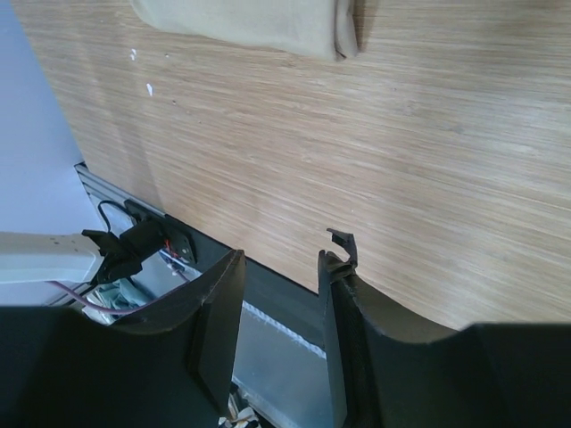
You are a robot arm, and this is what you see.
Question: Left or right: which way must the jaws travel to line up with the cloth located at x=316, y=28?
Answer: right

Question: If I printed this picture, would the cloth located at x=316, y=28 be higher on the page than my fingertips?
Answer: yes

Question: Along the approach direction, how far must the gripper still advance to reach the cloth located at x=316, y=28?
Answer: about 0.174 m

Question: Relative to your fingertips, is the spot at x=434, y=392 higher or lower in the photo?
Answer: lower

